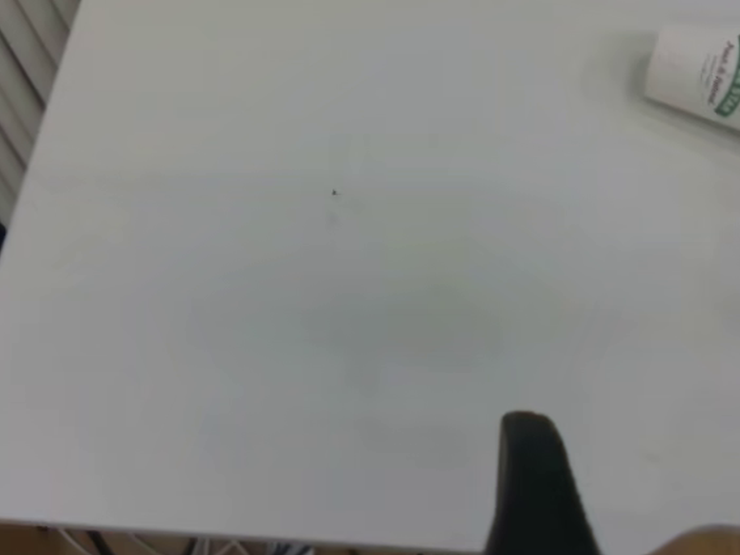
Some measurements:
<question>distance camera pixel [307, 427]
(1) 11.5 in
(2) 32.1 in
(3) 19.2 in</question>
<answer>3</answer>
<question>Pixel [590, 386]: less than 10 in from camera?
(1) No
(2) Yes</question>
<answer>1</answer>
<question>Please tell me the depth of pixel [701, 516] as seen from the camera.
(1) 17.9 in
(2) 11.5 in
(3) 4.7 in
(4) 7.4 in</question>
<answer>1</answer>
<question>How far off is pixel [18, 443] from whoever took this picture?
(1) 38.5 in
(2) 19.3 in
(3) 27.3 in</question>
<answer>2</answer>
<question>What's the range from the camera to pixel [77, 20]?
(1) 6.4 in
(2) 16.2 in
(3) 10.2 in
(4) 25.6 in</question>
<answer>4</answer>
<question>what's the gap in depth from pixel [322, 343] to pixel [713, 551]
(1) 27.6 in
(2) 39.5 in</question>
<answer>1</answer>
